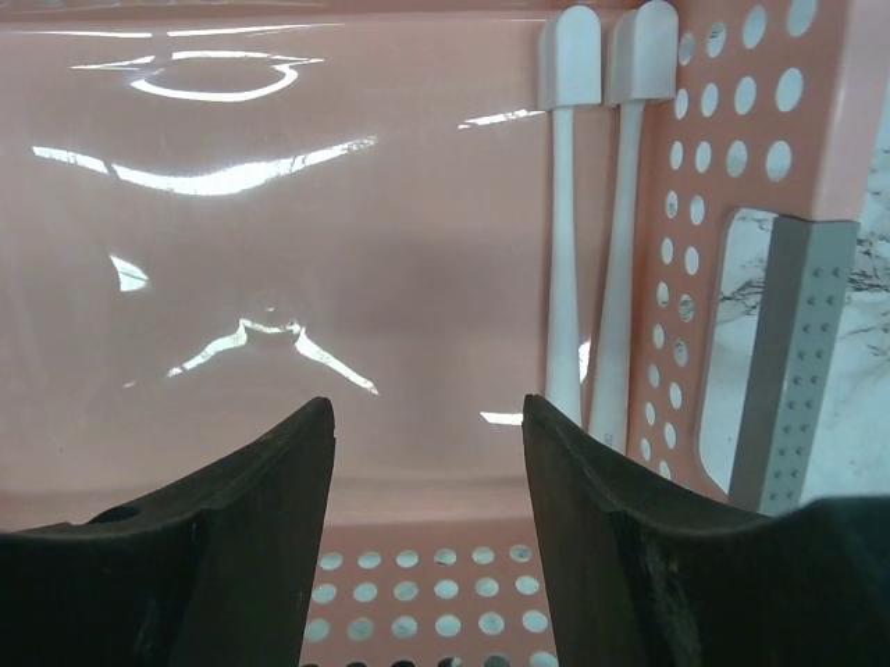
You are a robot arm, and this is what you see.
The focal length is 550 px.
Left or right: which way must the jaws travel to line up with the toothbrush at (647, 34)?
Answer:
right
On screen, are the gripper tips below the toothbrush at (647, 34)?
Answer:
yes
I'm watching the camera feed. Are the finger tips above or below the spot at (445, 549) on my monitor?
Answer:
above
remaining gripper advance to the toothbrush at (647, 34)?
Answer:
8.3 cm
